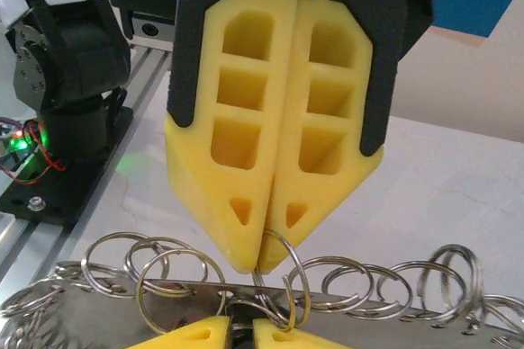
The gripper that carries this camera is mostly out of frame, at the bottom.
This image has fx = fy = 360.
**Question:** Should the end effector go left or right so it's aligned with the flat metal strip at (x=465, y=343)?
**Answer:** right

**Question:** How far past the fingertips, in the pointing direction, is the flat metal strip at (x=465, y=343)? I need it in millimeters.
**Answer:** roughly 15 millimeters

